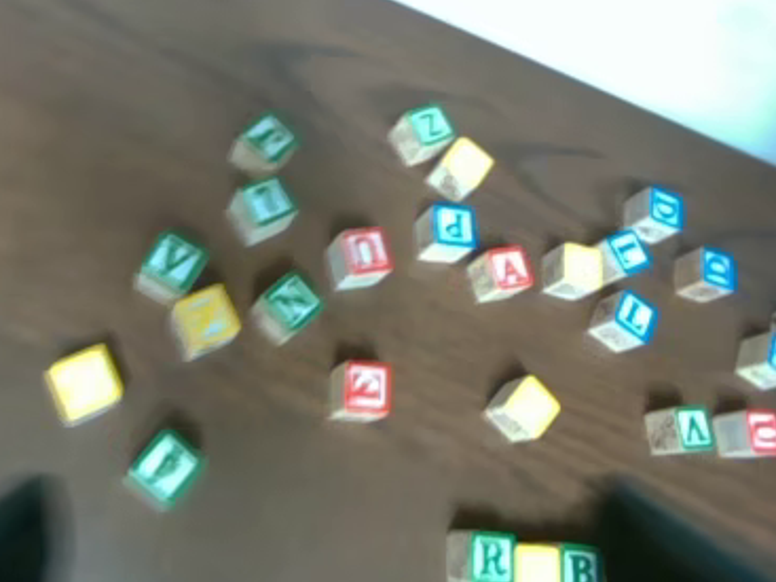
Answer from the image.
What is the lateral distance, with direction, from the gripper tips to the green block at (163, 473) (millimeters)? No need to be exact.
80 left

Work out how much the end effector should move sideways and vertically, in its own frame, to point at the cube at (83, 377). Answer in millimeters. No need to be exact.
124 left / 142 down

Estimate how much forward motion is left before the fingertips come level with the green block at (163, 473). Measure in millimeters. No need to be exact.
209

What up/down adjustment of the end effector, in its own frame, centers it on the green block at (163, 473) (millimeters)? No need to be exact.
185 down

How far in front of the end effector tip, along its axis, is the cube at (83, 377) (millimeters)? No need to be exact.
234

